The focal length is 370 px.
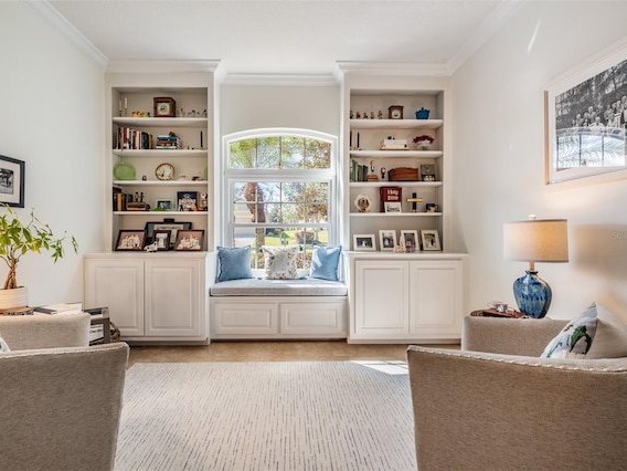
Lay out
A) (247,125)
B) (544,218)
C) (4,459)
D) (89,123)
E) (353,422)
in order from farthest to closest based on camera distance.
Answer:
(247,125)
(89,123)
(544,218)
(353,422)
(4,459)

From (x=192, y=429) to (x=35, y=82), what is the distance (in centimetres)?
271

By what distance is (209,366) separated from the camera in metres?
2.99

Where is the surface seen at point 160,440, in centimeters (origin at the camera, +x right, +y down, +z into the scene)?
(-80, 107, 189)

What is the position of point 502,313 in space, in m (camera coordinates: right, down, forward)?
(1.18, 0.49, 2.37)

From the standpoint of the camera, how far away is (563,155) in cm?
230

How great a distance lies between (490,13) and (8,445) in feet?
12.4

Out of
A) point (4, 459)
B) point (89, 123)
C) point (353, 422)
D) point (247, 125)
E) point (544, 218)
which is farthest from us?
point (247, 125)

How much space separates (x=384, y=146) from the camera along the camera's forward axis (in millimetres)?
4080

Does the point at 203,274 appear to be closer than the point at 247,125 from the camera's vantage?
Yes

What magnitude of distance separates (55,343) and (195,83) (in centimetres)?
296

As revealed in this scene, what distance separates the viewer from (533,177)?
102 inches

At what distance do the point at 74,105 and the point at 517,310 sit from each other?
4.00 m

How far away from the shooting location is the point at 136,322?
3.44m

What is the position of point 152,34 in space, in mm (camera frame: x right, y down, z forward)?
(-1408, -1752, 3165)

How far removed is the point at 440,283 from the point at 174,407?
8.45 feet

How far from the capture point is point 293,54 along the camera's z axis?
3.58m

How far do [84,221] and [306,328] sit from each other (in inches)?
92.7

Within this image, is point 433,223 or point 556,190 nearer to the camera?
point 556,190

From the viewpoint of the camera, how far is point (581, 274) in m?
2.18

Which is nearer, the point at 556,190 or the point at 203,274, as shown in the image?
the point at 556,190

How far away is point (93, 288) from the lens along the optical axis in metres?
3.39

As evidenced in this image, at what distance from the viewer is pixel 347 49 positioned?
11.5 ft
